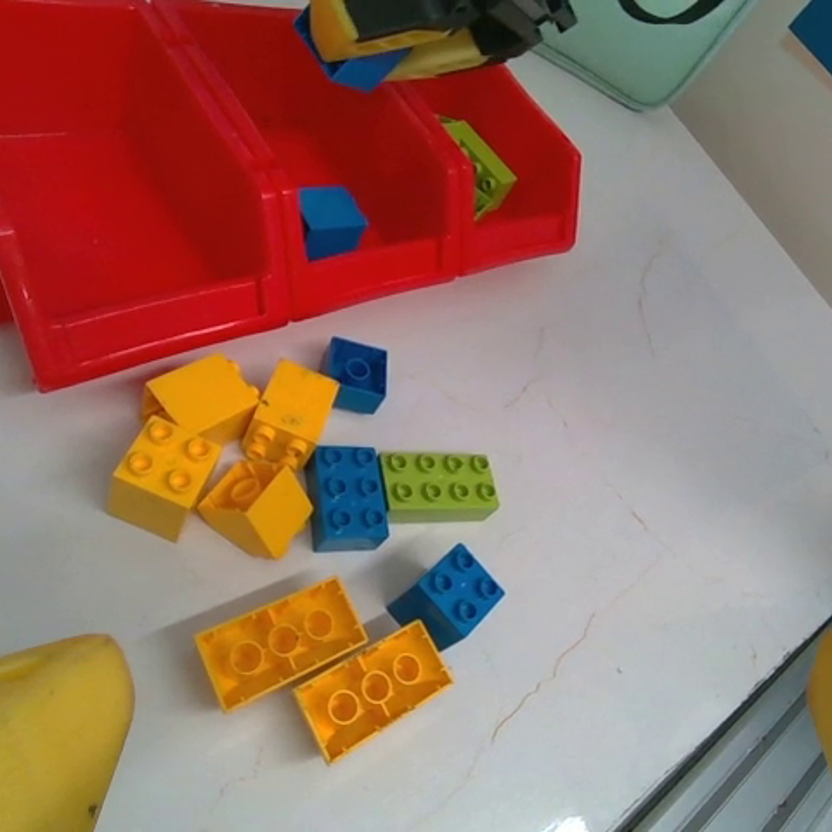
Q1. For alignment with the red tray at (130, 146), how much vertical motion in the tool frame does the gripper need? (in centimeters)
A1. Around 4.2 cm up, I think.

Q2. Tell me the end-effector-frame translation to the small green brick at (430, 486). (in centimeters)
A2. Move 1.6 cm to the left, 11.0 cm down and 22.6 cm forward.

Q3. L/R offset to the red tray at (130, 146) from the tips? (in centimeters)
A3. From here, 19.5 cm to the left.

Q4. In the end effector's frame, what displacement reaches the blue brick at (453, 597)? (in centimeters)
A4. In the end effector's own frame, reaching the blue brick at (453, 597) takes a move of 0.4 cm to the left, 13.0 cm down and 16.6 cm forward.

